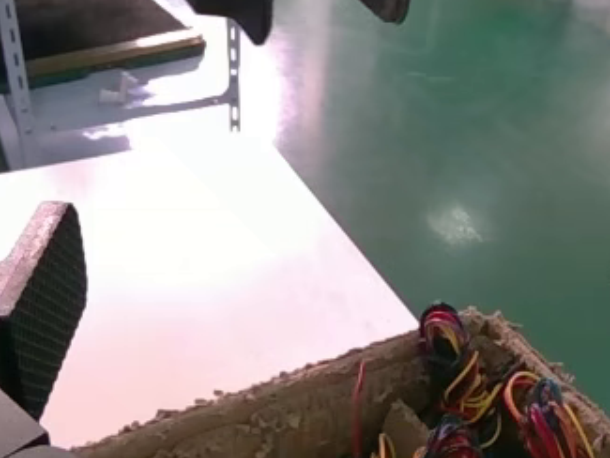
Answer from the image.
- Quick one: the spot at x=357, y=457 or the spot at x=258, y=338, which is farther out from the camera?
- The spot at x=258, y=338.
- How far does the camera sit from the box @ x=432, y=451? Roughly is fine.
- 43 cm.
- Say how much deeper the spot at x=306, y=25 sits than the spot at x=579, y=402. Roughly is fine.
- 254 cm.
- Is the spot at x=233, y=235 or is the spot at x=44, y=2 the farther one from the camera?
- The spot at x=44, y=2.
